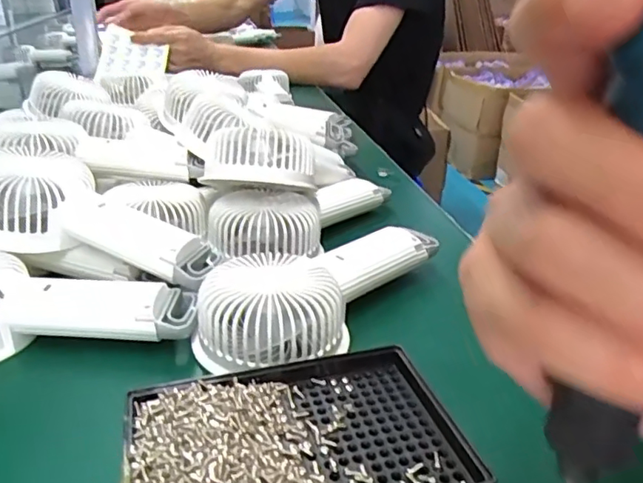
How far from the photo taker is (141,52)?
34.71 inches

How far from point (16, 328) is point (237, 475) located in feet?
0.550

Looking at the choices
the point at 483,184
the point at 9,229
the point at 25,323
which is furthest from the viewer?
the point at 483,184

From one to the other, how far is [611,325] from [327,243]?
1.058ft

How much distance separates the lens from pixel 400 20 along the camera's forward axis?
101.3 cm

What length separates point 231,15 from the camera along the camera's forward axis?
1.184m

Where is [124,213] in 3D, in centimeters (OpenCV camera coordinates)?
(-12.9, -1.8, 35.8)

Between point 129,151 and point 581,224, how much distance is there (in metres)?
0.390

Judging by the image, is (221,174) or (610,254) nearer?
(610,254)

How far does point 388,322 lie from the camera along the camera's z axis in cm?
34.8

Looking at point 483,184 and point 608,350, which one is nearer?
point 608,350

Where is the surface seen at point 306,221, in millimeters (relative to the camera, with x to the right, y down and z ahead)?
(-11, -14, 390)

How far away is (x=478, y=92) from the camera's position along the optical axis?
2549 millimetres

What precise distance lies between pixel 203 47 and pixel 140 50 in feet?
0.362

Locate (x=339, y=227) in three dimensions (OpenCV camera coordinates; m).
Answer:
(0.014, -0.012, 0.461)

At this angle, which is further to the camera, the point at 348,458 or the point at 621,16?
the point at 348,458

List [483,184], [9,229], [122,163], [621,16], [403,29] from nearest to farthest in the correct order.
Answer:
[621,16] < [9,229] < [122,163] < [403,29] < [483,184]

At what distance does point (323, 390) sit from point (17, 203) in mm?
224

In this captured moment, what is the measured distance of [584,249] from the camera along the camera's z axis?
0.124m

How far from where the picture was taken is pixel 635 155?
117mm

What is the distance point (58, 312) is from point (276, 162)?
17.1cm

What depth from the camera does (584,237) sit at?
0.403 feet

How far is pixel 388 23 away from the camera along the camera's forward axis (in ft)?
3.249
